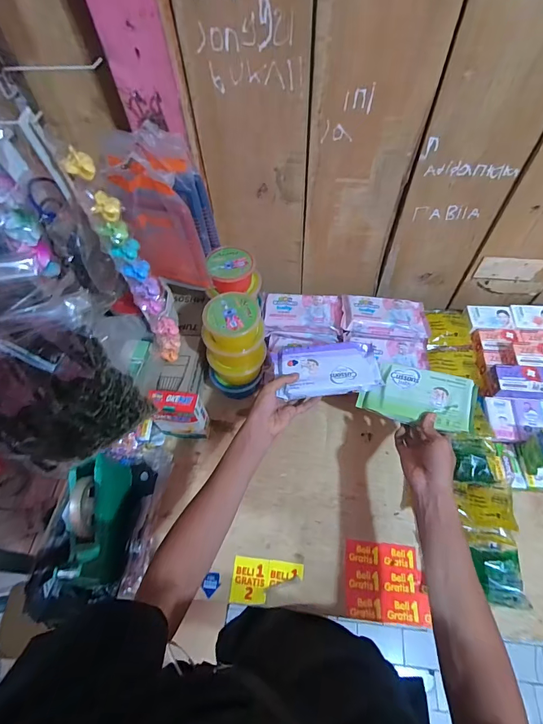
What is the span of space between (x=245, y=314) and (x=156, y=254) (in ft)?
0.65

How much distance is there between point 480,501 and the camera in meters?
0.60

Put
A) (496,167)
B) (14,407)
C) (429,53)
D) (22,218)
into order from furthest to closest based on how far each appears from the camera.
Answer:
(496,167)
(429,53)
(22,218)
(14,407)

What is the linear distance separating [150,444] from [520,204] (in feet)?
2.77

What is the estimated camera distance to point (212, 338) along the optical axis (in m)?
0.64

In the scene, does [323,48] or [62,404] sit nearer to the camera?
[62,404]

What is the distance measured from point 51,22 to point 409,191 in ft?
2.09

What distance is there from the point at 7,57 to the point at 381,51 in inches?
20.71

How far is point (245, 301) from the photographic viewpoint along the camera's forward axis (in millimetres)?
619

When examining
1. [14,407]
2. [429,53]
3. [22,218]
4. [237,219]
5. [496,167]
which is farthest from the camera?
[237,219]

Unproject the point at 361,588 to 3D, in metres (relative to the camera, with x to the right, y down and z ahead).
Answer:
(0.151, 0.381, 0.599)

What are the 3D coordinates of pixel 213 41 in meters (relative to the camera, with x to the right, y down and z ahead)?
(-0.084, -0.467, 0.519)

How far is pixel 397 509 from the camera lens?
65.1cm

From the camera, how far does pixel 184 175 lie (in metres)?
0.57

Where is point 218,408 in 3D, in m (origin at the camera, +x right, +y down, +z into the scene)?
(-0.117, 0.103, 0.787)

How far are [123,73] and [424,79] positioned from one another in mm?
451

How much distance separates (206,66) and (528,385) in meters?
0.78

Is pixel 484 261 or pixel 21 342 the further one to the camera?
pixel 484 261

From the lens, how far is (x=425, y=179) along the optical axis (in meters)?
0.66

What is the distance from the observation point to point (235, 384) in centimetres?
72.2

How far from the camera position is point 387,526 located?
2.093 feet

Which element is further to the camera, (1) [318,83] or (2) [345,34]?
(1) [318,83]

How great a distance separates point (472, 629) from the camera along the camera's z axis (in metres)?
0.40
